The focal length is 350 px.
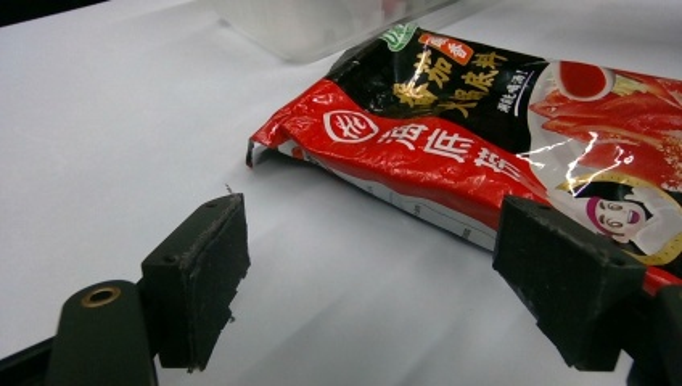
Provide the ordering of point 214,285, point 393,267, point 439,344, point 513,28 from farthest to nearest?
point 513,28
point 393,267
point 439,344
point 214,285

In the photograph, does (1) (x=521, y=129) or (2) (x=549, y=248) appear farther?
(1) (x=521, y=129)

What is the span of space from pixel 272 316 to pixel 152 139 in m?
0.134

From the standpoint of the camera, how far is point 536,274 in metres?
0.081

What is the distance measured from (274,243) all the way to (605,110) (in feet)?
0.522

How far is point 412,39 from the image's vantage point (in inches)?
8.45

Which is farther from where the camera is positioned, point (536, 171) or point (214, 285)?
point (536, 171)

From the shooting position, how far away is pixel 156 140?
20.0 centimetres

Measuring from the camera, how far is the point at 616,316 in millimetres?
66

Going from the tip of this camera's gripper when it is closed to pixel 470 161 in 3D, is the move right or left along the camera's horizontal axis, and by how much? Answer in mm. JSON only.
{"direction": "right", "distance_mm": 42}

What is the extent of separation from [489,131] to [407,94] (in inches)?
2.11

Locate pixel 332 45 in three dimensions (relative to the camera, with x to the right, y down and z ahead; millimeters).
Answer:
(-7, -109, 257)

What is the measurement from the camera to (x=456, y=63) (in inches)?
7.94

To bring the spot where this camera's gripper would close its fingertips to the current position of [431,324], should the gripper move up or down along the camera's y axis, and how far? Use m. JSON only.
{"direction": "down", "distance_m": 0.041}

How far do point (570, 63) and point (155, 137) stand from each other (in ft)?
0.770

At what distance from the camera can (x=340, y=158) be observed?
0.147 metres

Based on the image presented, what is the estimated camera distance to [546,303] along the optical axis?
0.078 meters

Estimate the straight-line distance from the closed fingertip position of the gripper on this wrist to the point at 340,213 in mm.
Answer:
51

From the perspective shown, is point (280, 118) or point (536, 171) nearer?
point (536, 171)

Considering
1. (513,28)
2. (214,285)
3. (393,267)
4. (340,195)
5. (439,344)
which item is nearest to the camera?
(214,285)

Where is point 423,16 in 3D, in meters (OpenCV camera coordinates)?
(0.073, -0.156, 0.308)

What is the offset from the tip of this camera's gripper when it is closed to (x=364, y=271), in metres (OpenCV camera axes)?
(0.000, 0.024, 0.030)

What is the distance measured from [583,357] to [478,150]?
0.089 meters

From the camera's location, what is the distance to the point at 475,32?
0.287m

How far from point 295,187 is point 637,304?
0.137m

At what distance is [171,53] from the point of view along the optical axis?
26.9cm

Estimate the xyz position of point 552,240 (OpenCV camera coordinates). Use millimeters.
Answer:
(46, 10, 76)
